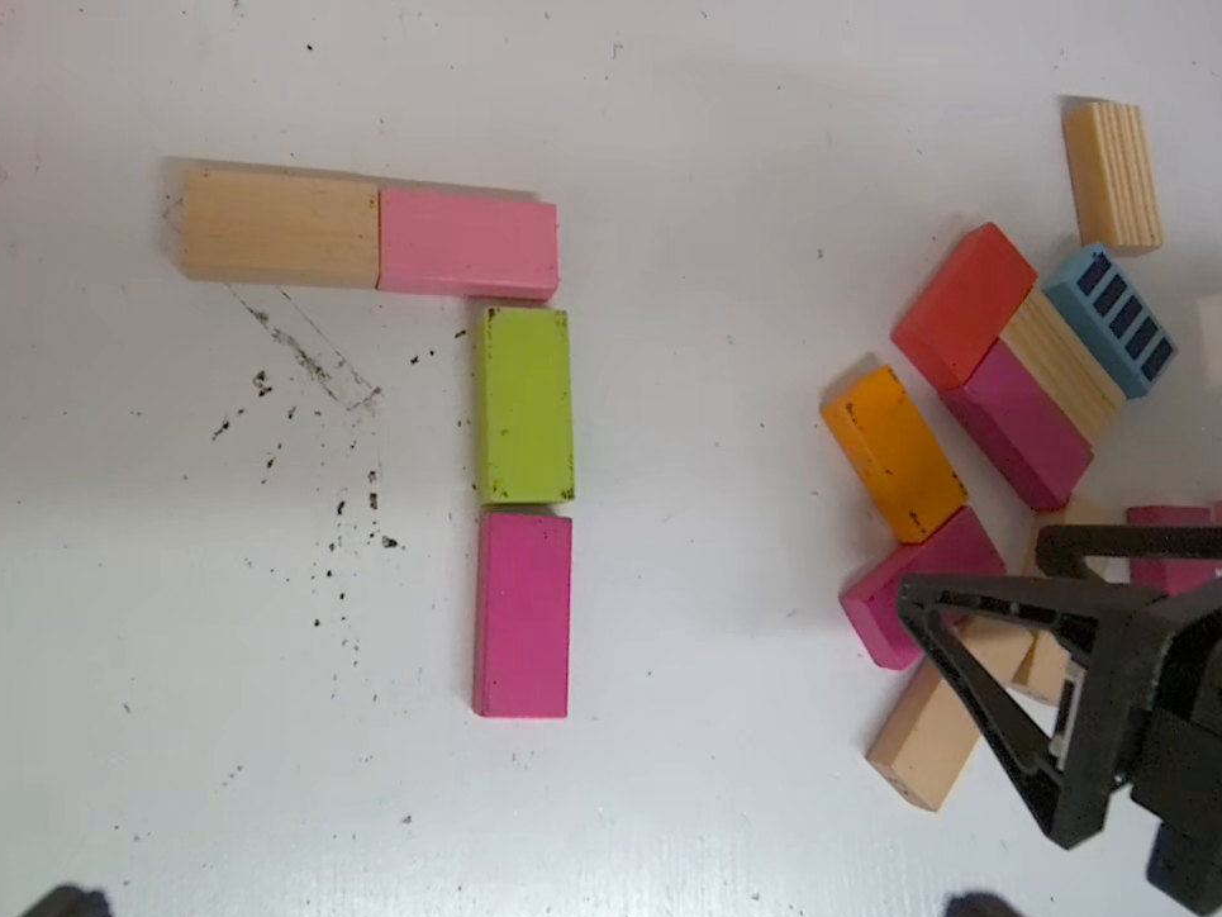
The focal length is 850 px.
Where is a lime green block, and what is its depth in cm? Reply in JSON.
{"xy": [528, 405], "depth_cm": 27.5}
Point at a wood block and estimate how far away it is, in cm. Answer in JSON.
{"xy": [267, 226], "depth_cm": 26.1}
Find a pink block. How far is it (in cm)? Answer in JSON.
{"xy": [528, 542], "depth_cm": 27.0}
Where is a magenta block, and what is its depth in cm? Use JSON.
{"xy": [959, 547], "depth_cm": 31.2}
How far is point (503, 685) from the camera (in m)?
0.26
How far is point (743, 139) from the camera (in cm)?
32.7
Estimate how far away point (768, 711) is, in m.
0.30
